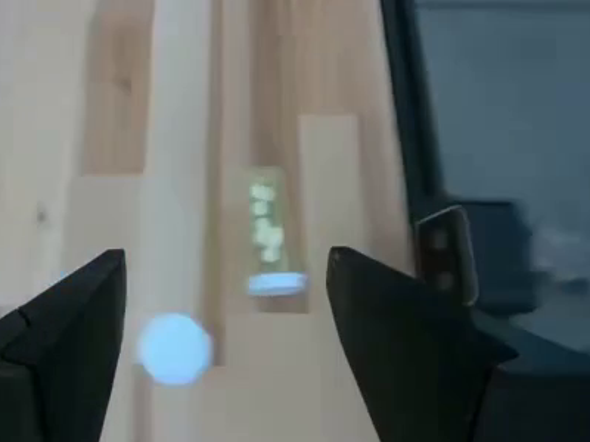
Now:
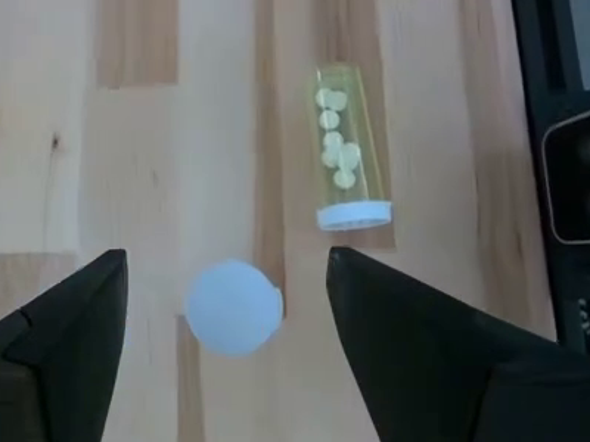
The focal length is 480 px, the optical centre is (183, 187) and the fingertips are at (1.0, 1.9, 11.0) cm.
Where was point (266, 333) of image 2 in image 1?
[198, 367]
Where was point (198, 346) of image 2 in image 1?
[151, 390]
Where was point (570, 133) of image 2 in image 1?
[429, 227]
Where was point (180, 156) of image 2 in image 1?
[143, 233]
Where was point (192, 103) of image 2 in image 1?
[155, 191]
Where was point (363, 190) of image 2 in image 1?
[284, 264]
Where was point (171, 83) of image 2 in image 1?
[139, 173]
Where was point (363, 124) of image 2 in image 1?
[286, 213]
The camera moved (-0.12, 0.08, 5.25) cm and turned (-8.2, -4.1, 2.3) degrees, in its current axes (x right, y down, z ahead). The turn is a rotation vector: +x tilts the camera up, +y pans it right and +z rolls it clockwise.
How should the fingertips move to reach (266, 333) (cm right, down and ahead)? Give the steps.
In image 1: (198, 367)
Lens distortion: small
With the camera's turn undone = (198, 367) rotated by (8.2, 4.1, -2.3) degrees = (237, 291)
Shift in y = 291 − 333 = -42 px
Pixels from centre = 291 − 187 = 104 px
Depth = (focal length × move down − pixels from centre × move ahead) ÷ shift = (480 × 0.08 − 104 × 5.25) ÷ (-42) = (38.4 − 546) ÷ (-42) = -507.6 ÷ (-42) = 12.1 cm
Right of the camera = (x − centre x) × depth ÷ focal length = (266 − 183) × 12.1 ÷ 480 = 2.1 cm
Down from the camera = (y − centre y) × depth ÷ focal length = (333 − 187) × 12.1 ÷ 480 = 3.7 cm
From the fingertips = (right, down, depth) − fingertips = (2.1, 3.7, 12.1) − (1.0, 1.9, 11.0) = (1.1, 1.8, 1.1) cm
Between the fingers? no
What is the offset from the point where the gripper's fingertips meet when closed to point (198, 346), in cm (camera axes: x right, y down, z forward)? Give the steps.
In image 1: (151, 390)
Lens distortion: small
With the camera's turn undone = (151, 390) rotated by (8.2, 4.1, -2.3) degrees = (193, 313)
Shift in y = 313 − 346 = -33 px
Pixels from centre = 313 − 187 = 126 px
Depth = (focal length × move down − pixels from centre × move ahead) ÷ shift = (480 × 0.08 − 126 × 5.25) ÷ (-33) = (38.4 − 661.5) ÷ (-33) = -623.1 ÷ (-33) = 18.9 cm
Right of the camera = (x − centre x) × depth ÷ focal length = (198 − 183) × 18.9 ÷ 480 = 0.6 cm
Down from the camera = (y − centre y) × depth ÷ focal length = (346 − 187) × 18.9 ÷ 480 = 6.3 cm
From the fingertips = (right, down, depth) − fingertips = (0.6, 6.3, 18.9) − (1.0, 1.9, 11.0) = (-0.4, 4.4, 7.9) cm
Between the fingers? no
